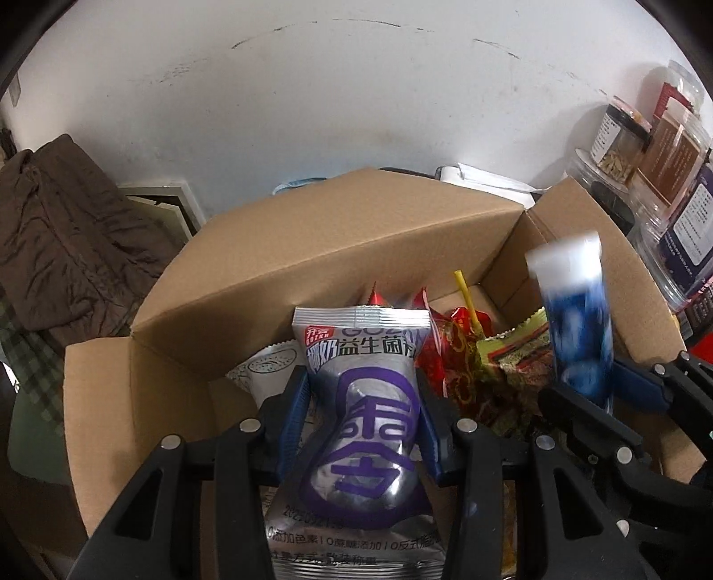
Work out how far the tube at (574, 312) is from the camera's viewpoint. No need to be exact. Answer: 73 millimetres
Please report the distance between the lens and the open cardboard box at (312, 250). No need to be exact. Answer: 121 millimetres
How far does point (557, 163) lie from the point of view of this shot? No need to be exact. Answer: 240 millimetres
